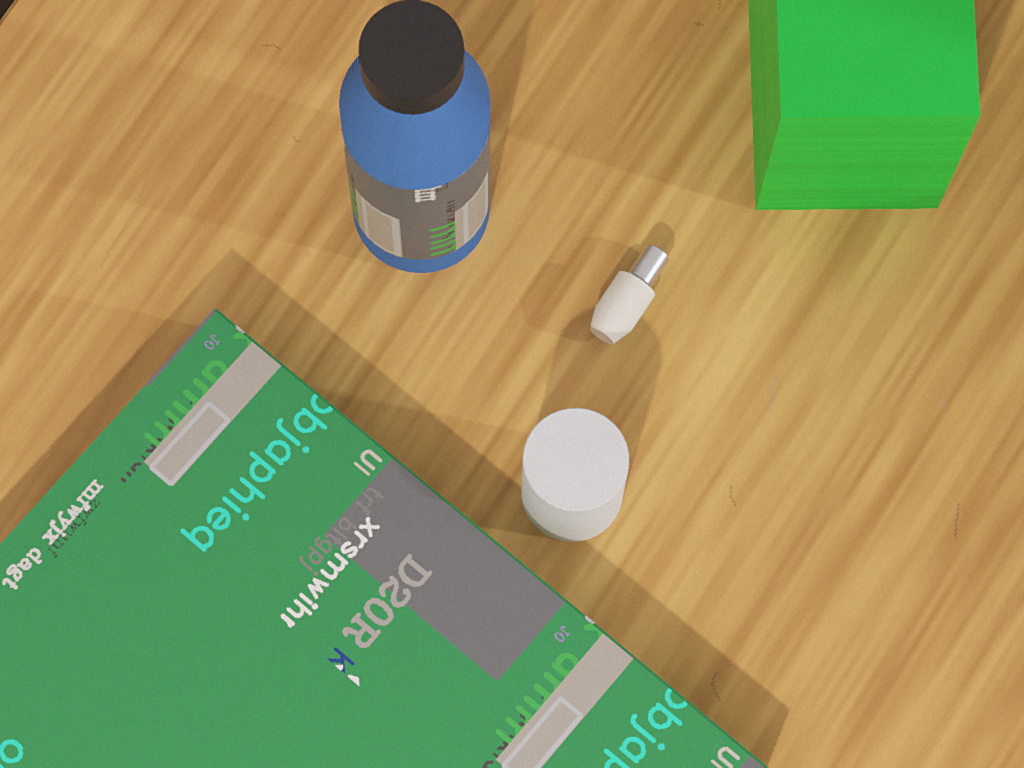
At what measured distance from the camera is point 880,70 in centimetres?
91.9

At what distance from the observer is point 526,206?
3.283ft

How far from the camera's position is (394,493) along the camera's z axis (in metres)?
0.95

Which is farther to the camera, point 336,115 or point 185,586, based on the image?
point 336,115

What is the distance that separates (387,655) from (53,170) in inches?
7.96

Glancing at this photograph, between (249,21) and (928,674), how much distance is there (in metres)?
0.31

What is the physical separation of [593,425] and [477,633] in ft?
0.24

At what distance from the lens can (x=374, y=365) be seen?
3.235 ft

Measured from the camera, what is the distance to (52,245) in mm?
996

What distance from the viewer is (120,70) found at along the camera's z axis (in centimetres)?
101.2

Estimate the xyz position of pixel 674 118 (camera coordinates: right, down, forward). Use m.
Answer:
(0.054, -0.088, 1.009)

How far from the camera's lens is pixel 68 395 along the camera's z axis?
3.224 ft

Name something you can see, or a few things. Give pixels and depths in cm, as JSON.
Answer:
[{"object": "plug", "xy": [628, 296], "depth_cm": 97.8}]

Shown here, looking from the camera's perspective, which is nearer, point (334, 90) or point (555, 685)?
point (555, 685)

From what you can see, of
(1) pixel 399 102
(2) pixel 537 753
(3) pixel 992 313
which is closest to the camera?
(1) pixel 399 102

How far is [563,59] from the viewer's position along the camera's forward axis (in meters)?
1.01

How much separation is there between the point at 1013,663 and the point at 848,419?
0.308ft

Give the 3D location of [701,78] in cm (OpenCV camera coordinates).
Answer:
(6.3, -10.1, 101.3)
